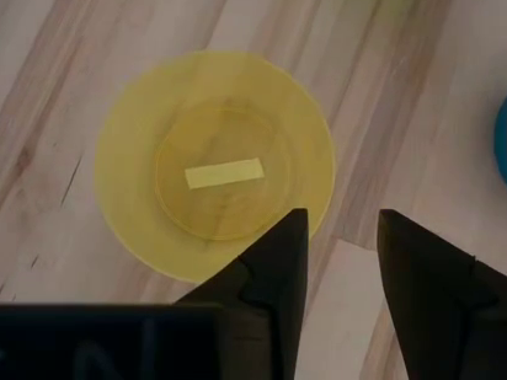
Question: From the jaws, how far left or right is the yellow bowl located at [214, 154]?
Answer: Best guess: 0.070 metres to the left.

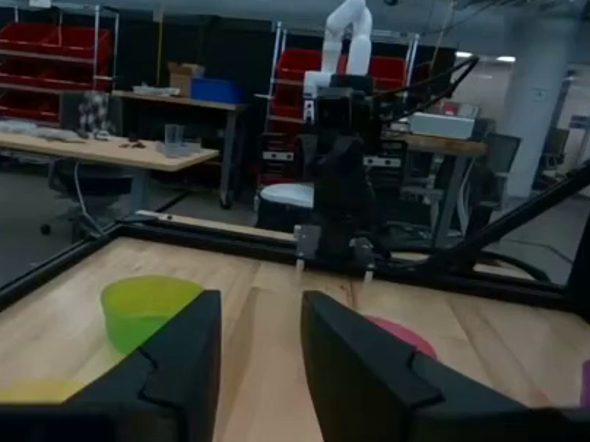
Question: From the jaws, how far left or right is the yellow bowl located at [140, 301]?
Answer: Best guess: 0.109 metres to the left.

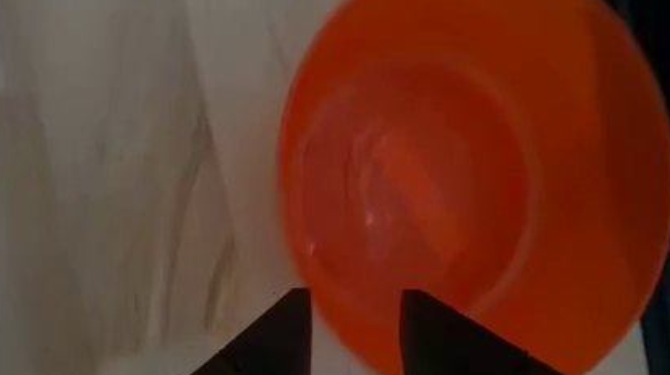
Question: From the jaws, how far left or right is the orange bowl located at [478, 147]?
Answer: Best guess: 0.043 metres to the right.

